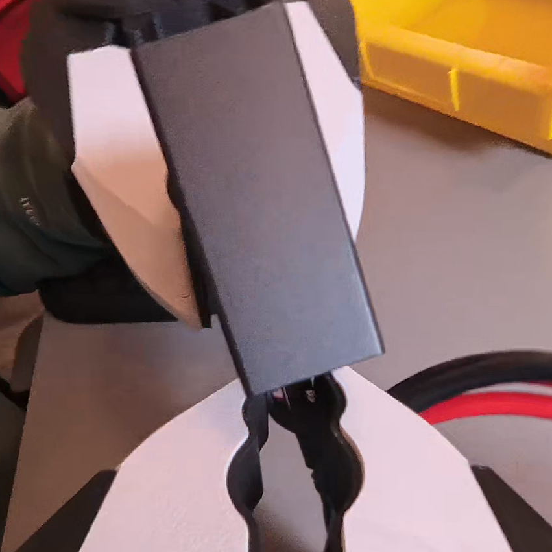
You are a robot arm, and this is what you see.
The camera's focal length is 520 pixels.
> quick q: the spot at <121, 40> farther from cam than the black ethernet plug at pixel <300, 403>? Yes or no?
Yes
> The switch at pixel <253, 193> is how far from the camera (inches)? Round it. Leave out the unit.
4
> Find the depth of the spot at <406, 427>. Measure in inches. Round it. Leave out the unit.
4
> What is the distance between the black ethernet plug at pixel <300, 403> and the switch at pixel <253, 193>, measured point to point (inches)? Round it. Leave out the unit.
2
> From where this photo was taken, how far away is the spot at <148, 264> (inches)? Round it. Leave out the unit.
5
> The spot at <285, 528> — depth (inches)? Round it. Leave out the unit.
8
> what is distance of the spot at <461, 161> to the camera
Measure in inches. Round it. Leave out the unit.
13
